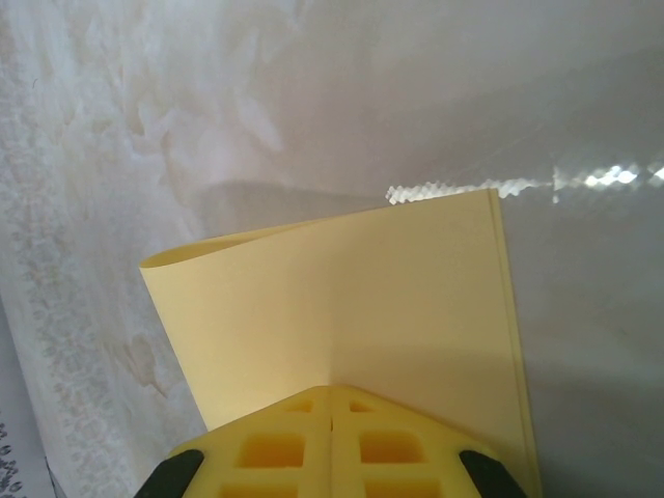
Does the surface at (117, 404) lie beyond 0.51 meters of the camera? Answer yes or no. no
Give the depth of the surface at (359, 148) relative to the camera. 0.075 meters
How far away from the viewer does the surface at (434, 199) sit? 0.065 meters
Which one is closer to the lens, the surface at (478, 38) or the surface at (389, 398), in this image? the surface at (478, 38)
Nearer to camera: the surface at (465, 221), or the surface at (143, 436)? the surface at (465, 221)
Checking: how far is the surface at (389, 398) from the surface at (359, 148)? 0.049 meters
